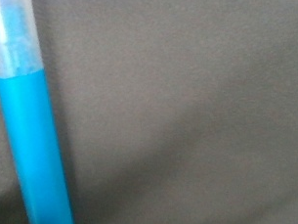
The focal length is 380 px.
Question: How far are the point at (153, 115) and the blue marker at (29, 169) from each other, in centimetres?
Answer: 4.7

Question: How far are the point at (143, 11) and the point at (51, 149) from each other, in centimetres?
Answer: 5.3

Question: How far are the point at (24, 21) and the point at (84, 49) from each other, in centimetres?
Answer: 2.4

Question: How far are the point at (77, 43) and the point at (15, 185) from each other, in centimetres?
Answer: 5.6

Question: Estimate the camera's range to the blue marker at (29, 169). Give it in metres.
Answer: 0.118

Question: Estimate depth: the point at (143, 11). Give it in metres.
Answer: 0.124

